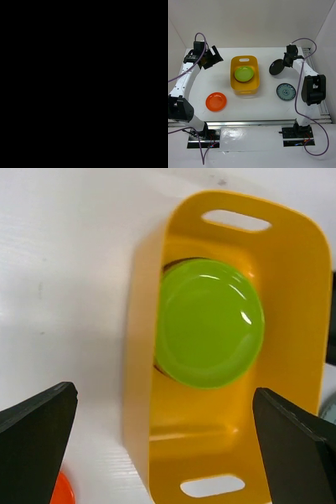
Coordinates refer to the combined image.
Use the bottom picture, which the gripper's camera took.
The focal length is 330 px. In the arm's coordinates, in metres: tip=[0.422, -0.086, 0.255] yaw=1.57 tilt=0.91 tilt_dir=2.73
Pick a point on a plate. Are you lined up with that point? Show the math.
Plate: pixel (209, 322)
Spot straight below the gripper: (71, 354)
Offset right in the picture ≈ 0.150 m
Offset up in the picture ≈ 0.037 m
Picture right, in the arm's axes = (cos(yaw), sin(yaw)) = (cos(1.57), sin(1.57)) = (0.001, 1.000)
Picture up, in the arm's axes = (-sin(yaw), cos(yaw)) = (-1.000, 0.001)
Move = offset right × picture right + offset up × picture up = 0.150 × (0.001, 1.000) + 0.037 × (-1.000, 0.001) = (-0.037, 0.150) m
Target = tip + move = (0.422, -0.086) + (-0.037, 0.150) = (0.385, 0.064) m
Distance to move = √((-0.037)² + 0.150²) = 0.154 m
Lined up (within 0.02 m)? 0.154 ≥ 0.02, so no
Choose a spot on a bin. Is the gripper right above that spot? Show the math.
Bin: pixel (289, 318)
Spot straight below the gripper: (71, 354)
Offset right in the picture ≈ 0.251 m
Offset up in the picture ≈ 0.043 m
Picture right, in the arm's axes = (cos(yaw), sin(yaw)) = (cos(1.57), sin(1.57)) = (0.001, 1.000)
Picture up, in the arm's axes = (-sin(yaw), cos(yaw)) = (-1.000, 0.001)
Move = offset right × picture right + offset up × picture up = 0.251 × (0.001, 1.000) + 0.043 × (-1.000, 0.001) = (-0.043, 0.251) m
Target = tip + move = (0.422, -0.086) + (-0.043, 0.251) = (0.379, 0.165) m
Distance to move = √((-0.043)² + 0.251²) = 0.255 m
Lined up (within 0.02 m)? 0.255 ≥ 0.02, so no
